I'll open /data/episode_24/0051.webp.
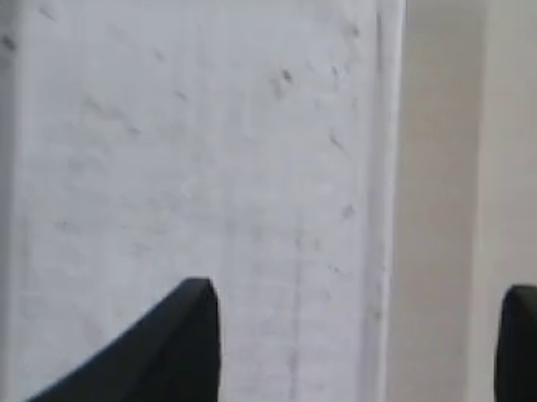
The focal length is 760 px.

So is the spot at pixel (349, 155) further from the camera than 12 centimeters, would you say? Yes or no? yes
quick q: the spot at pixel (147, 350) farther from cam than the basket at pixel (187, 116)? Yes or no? no
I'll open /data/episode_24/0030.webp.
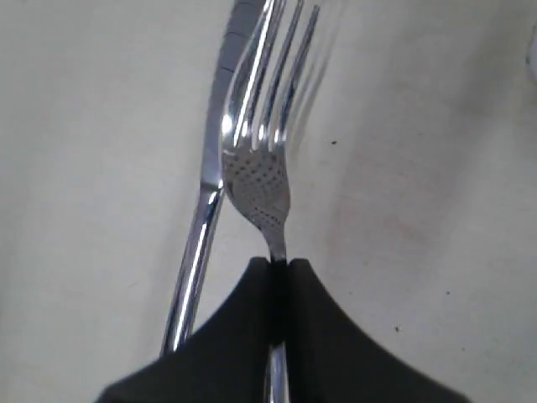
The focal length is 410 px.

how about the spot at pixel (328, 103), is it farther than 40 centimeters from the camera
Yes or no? no
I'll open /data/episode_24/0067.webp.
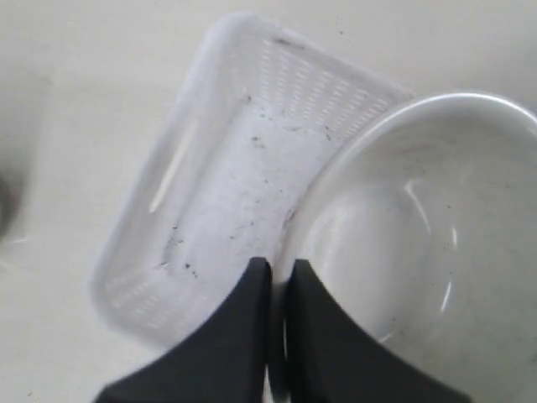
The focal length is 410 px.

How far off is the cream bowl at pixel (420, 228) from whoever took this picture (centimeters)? 17.2 centimeters
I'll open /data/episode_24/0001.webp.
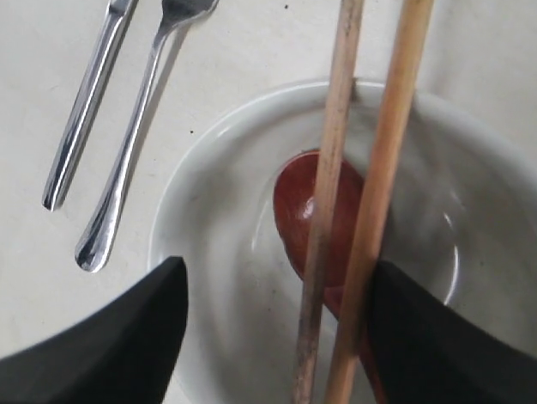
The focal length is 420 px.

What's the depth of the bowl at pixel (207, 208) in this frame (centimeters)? 15.4 centimeters
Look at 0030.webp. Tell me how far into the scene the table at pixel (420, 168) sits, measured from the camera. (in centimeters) 17.2 centimeters
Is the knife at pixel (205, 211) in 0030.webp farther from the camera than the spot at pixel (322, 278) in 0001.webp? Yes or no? yes
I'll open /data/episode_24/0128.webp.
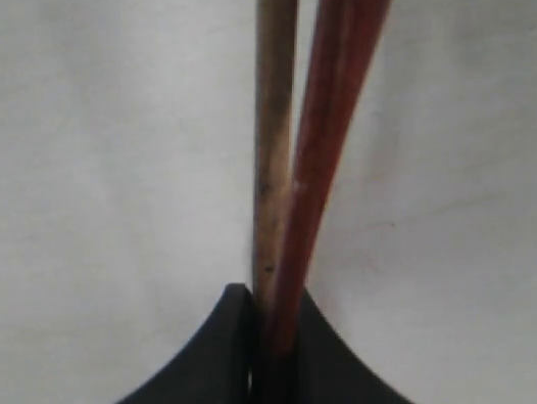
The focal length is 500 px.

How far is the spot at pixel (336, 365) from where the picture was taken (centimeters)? 8.3 centimeters
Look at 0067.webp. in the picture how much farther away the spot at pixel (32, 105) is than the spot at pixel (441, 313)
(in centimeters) 9.4 centimeters
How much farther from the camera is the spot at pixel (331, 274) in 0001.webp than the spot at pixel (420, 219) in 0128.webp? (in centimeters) 2.6 centimeters
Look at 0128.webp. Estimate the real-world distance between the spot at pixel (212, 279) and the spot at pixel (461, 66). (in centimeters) 8.0 centimeters
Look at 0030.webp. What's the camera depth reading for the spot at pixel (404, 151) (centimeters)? 17.2 centimeters
